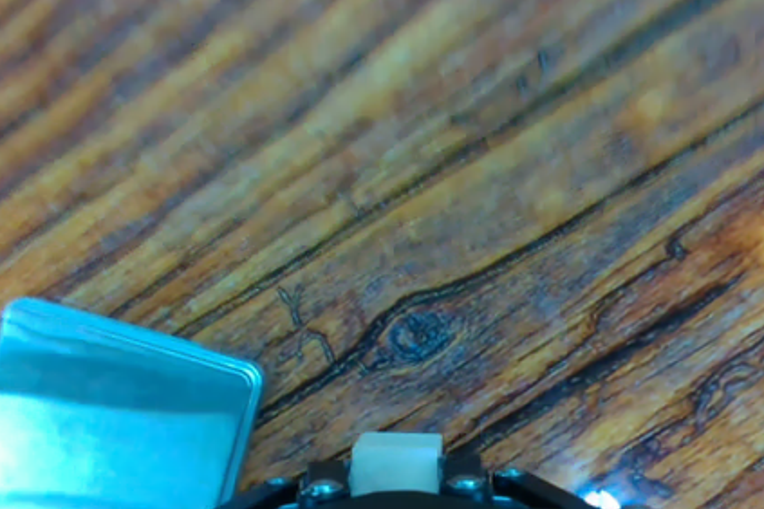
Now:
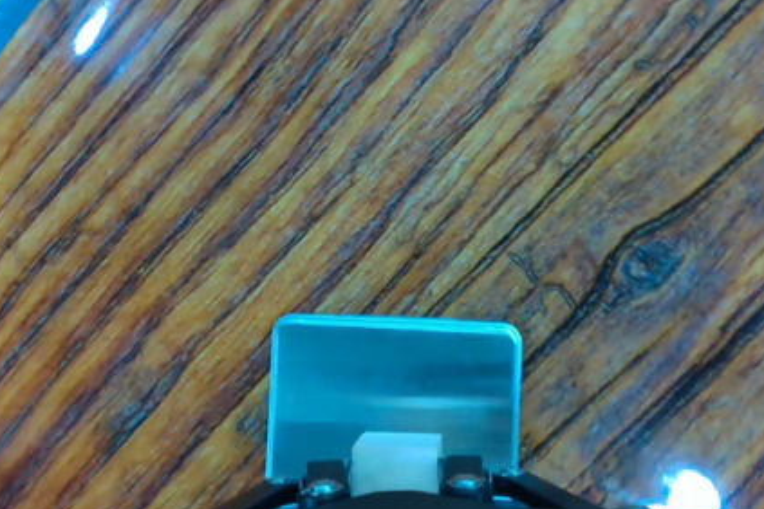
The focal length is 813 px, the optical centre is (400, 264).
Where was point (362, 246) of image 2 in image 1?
[128, 242]
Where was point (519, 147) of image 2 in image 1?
[315, 177]
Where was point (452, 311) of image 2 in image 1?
[205, 335]
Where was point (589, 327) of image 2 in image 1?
[342, 386]
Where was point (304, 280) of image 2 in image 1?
[59, 264]
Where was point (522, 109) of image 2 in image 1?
[327, 136]
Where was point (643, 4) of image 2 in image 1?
[477, 55]
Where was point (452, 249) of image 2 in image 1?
[221, 269]
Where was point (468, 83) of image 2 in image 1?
[277, 96]
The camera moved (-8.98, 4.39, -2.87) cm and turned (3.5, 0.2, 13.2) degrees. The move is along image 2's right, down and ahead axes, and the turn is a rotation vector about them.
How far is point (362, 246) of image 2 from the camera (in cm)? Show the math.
In image 1: (128, 242)
Lens distortion: small
Corrected for the turn = (128, 242) rotated by (-3.5, -0.2, -13.2) degrees = (132, 355)
Shift in x = 132 - 362 = -230 px
Pixels from centre = 132 - 400 = -268 px
Depth = (focal length * move right - pixels from centre * move ahead) / shift = (813 * (-8.98) - (-268) * (-2.87)) / (-230) = (-7300.74 - 769.16) / (-230) = -8069.9 / (-230) = 35.1 cm
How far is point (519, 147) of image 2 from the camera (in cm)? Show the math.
In image 1: (315, 177)
Lens distortion: small
Corrected for the turn = (315, 177) rotated by (-3.5, -0.2, -13.2) degrees = (301, 248)
Shift in x = 301 - 519 = -218 px
Pixels from centre = 301 - 400 = -99 px
Depth = (focal length * move right - pixels from centre * move ahead) / shift = (813 * (-8.98) - (-99) * (-2.87)) / (-218) = (-7300.74 - 284.13) / (-218) = -7584.87 / (-218) = 34.8 cm
